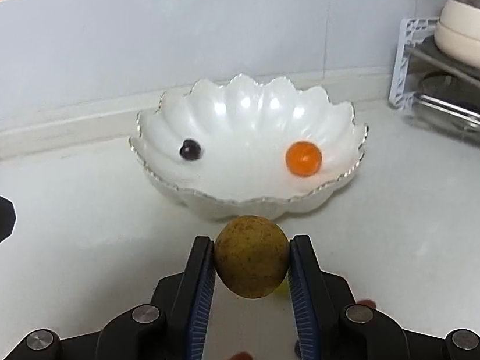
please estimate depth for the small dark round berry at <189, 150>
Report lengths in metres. 0.464
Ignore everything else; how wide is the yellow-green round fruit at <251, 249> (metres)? 0.024
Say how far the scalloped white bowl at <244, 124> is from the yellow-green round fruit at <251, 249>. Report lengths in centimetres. 43.0
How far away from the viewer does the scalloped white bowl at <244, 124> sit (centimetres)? 53.5
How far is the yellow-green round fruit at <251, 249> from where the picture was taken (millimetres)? 111
